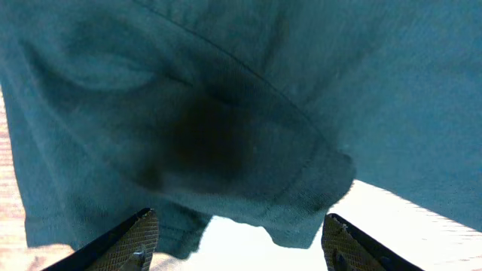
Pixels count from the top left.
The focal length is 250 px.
You're trying to reach the garment at pixel (196, 108). Move left or right?
left
Give the along-axis distance from the fingertip plane to the garment at pixel (196, 108). In centimeters, please. No need to be exact.
6 centimetres
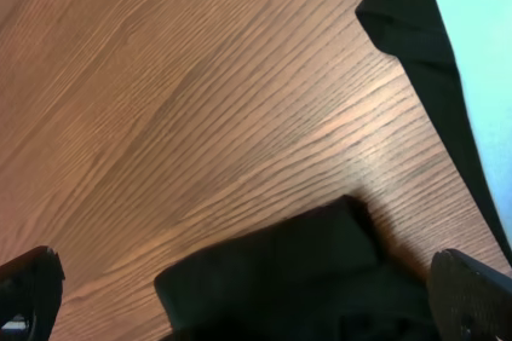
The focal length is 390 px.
You're trying to reach the black garment at pixel (300, 284). Move left or right?
right
Give the along-axis distance from the fingertip plane to the black garment at pixel (300, 284). In centimeters, please. No need to be exact.
18 centimetres
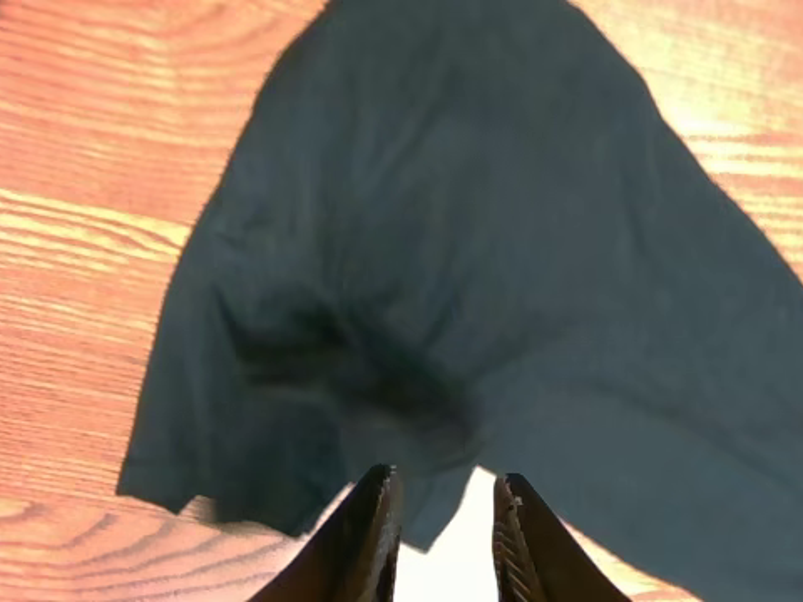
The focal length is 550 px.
You're trying to reach the black garment at pixel (480, 290). Move left or right?
right
Give the along-axis distance from the fingertip plane to the black garment at pixel (480, 290). In centimeters, please. No need to be exact.
21 centimetres
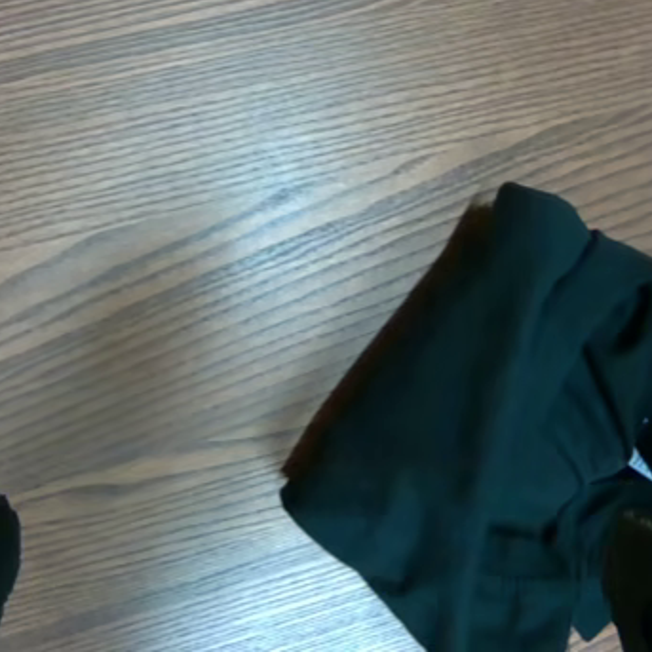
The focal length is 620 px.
You're trying to reach the black garment at pixel (552, 345). Move left or right?
right
Give the along-axis distance from the fingertip plane to the black garment at pixel (552, 345). In centimeters, please. No need to be exact.
18 centimetres
